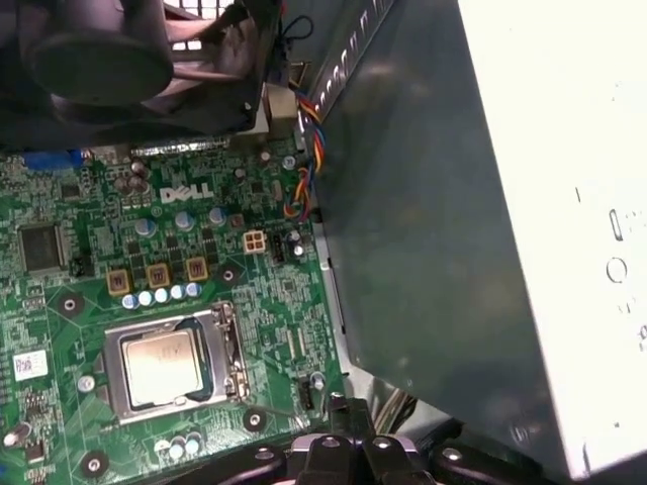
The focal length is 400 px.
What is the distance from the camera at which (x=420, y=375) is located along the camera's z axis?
14.7cm

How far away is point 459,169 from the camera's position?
0.10 metres

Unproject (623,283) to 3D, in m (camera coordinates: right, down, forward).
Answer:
(0.071, 0.009, 0.094)

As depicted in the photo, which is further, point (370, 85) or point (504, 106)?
point (370, 85)

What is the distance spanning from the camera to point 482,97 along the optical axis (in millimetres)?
91

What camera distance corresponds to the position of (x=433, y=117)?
0.11 metres

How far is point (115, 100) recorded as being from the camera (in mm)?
125

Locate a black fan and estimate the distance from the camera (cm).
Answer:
(121, 60), 10.7 cm

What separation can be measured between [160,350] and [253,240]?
6.9 centimetres

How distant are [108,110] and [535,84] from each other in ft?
0.46

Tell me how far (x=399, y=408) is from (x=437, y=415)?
0.05 m

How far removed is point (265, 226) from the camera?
218mm

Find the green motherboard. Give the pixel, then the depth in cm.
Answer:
(60, 202), 19.4 cm

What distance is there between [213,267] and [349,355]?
91 millimetres

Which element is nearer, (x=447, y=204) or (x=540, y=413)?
(x=540, y=413)

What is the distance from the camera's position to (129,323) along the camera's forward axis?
194mm

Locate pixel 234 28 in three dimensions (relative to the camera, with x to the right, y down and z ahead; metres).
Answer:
(-0.033, -0.079, 0.144)

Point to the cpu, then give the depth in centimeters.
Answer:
[162, 366], 19.2 centimeters

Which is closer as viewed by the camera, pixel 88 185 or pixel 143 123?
pixel 143 123

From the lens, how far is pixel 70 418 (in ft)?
0.60
